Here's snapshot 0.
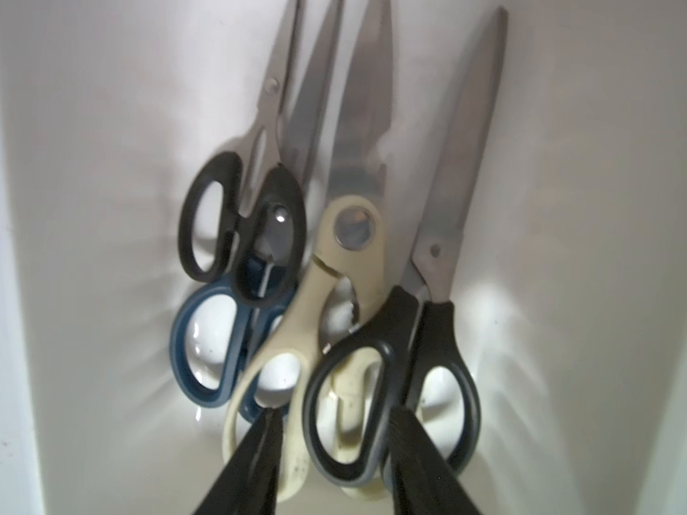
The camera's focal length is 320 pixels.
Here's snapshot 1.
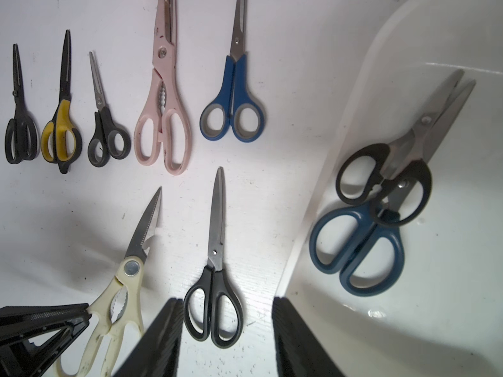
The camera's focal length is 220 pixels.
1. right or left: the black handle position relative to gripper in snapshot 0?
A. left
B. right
A.
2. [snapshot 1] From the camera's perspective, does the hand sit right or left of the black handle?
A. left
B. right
A.
